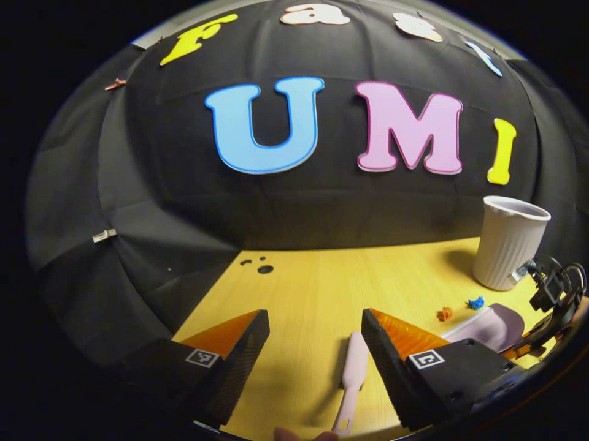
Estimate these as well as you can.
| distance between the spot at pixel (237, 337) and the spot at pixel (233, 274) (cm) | 52.9 |
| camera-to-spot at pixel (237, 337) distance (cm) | 9.8 |
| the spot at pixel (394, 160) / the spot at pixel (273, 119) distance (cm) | 34.8 |
